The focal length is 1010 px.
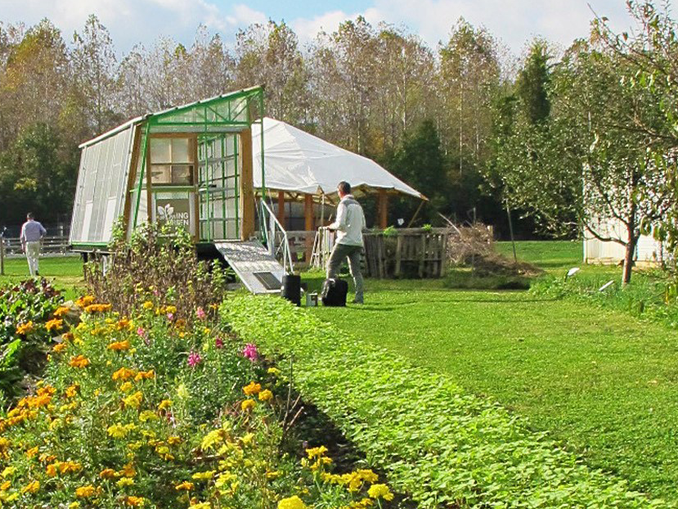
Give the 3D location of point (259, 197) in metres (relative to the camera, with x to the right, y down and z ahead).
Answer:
(-1.54, -1.10, 19.60)

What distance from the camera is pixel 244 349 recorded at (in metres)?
6.54

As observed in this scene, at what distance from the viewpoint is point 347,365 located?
296 inches

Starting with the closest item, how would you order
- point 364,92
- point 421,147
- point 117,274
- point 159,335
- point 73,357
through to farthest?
point 73,357 → point 159,335 → point 117,274 → point 421,147 → point 364,92

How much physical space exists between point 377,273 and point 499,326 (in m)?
9.40

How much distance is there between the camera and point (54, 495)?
4.10 metres

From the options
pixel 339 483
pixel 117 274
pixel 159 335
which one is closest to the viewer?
pixel 339 483

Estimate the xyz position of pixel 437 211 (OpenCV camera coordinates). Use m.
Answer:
(4.26, -1.85, 43.60)

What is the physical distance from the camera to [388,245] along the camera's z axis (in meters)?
20.4

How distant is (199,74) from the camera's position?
5444cm

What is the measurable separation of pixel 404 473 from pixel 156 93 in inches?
2034

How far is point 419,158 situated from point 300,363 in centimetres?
3744

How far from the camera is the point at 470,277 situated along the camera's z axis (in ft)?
63.5

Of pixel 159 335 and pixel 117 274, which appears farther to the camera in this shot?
pixel 117 274

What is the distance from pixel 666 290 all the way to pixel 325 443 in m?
2.25

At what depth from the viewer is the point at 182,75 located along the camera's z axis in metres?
54.4

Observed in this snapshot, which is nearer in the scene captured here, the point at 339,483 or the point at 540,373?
the point at 339,483

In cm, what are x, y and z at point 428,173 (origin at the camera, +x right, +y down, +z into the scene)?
(394, -360, 4478)

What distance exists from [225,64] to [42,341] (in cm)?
4825

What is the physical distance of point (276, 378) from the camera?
7.35m

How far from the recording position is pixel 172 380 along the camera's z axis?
6.27 metres

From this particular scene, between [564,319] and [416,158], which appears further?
[416,158]

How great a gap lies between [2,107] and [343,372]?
162 feet
